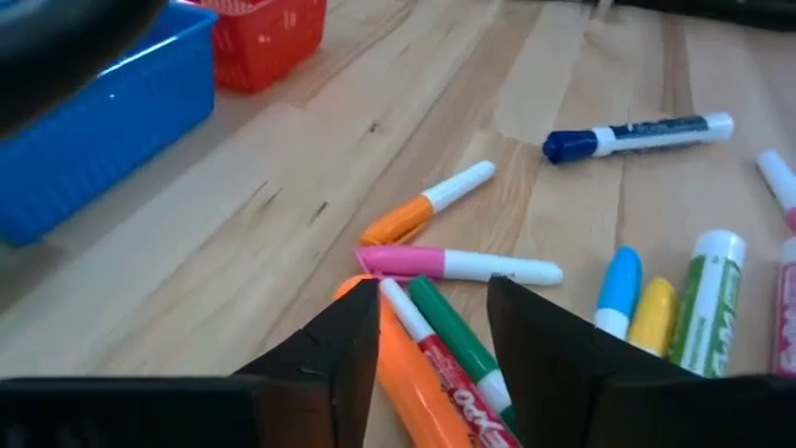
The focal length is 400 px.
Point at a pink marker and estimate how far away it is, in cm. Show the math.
Position in the image: (399, 261)
Opposite edges: (359, 261), (558, 267)
Apparent span = sqrt((558 - 359)^2 + (267 - 261)^2) = 199 px
True span ≈ 8.3 cm
Distance from the camera = focal length * true span / apparent span = 400 * 8.3 / 199 = 16.7 cm
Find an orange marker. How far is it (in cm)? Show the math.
Position in the image: (435, 424)
Opposite edges: (390, 398), (433, 370)
Apparent span = sqrt((433 - 390)^2 + (398 - 370)^2) = 51 px
True span ≈ 1.6 cm
Distance from the camera = focal length * true span / apparent span = 400 * 1.6 / 51 = 12.5 cm
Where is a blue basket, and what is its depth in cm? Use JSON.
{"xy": [144, 101], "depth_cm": 19.8}
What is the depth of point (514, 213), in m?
0.202
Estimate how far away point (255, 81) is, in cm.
26.4
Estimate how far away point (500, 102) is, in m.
0.275
